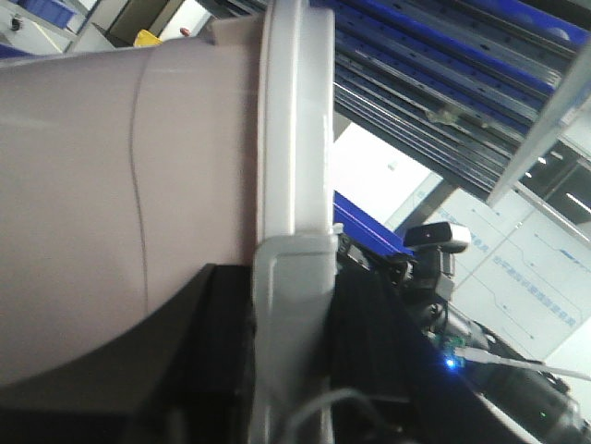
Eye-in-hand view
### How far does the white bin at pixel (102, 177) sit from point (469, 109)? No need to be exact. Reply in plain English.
The real-world distance between point (469, 109) and the white bin at pixel (102, 177) is approximately 765 mm.

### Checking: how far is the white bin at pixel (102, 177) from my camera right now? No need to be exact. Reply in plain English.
The scene depth at the white bin at pixel (102, 177) is 111 mm.

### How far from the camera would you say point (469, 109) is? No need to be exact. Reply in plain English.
The camera sees point (469, 109) at a depth of 772 mm.

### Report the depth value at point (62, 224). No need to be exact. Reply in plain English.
From the viewpoint of this photo, point (62, 224) is 111 mm away.

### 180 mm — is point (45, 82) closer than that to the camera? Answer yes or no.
Yes

